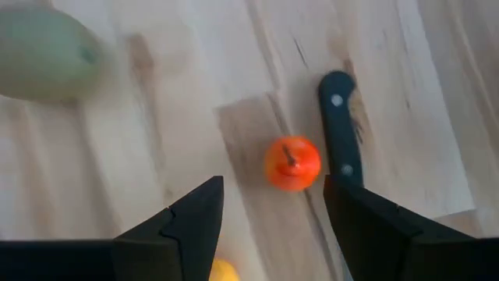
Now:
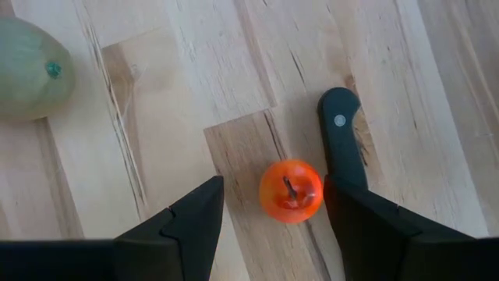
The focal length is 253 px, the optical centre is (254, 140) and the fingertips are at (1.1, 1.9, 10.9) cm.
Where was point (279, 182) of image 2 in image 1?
[281, 153]
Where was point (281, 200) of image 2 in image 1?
[283, 169]
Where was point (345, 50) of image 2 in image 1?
[344, 36]
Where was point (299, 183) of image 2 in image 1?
[298, 154]
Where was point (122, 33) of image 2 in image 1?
[142, 23]
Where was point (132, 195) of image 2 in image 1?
[152, 169]
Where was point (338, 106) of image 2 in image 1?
[336, 88]
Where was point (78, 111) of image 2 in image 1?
[105, 92]
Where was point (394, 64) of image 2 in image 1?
[389, 49]
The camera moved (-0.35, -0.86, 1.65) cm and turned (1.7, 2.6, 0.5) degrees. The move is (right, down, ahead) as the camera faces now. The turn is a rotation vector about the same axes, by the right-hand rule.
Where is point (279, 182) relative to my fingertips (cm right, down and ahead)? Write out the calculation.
Match in image 1: (281, 153)
Lens distortion: small
With the camera's turn undone = (281, 153) rotated by (-1.7, -2.6, -0.5) degrees = (270, 160)
Parallax in y = 160 - 182 = -22 px
Pixels from centre = 160 - 140 = 20 px
Depth = (focal length * move down - pixels from centre * move ahead) / parallax = (253 * (-0.86) - 20 * 1.65) / (-22) = (-217.58 - 33) / (-22) = -250.58 / (-22) = 11.4 cm
Right of the camera = (x - centre x) * depth / focal length = (279 - 254) * 11.4 / 253 = 1.1 cm
Down from the camera = (y - centre y) * depth / focal length = (182 - 140) * 11.4 / 253 = 1.9 cm
From the fingertips = (right, down, depth) - fingertips = (1.1, 1.9, 11.4) - (1.1, 1.9, 10.9) = (0.0, 0.0, 0.5) cm
Between the fingers? yes
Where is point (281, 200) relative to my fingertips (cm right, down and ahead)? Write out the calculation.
Match in image 1: (283, 169)
Lens distortion: small
With the camera's turn undone = (283, 169) rotated by (-1.7, -2.6, -0.5) degrees = (272, 176)
Parallax in y = 176 - 200 = -24 px
Pixels from centre = 176 - 140 = 36 px
Depth = (focal length * move down - pixels from centre * move ahead) / parallax = (253 * (-0.86) - 36 * 1.65) / (-24) = (-217.58 - 59.4) / (-24) = -276.98 / (-24) = 11.5 cm
Right of the camera = (x - centre x) * depth / focal length = (281 - 254) * 11.5 / 253 = 1.2 cm
Down from the camera = (y - centre y) * depth / focal length = (200 - 140) * 11.5 / 253 = 2.7 cm
From the fingertips = (right, down, depth) - fingertips = (1.2, 2.7, 11.5) - (1.1, 1.9, 10.9) = (0.1, 0.8, 0.6) cm
Between the fingers? maybe
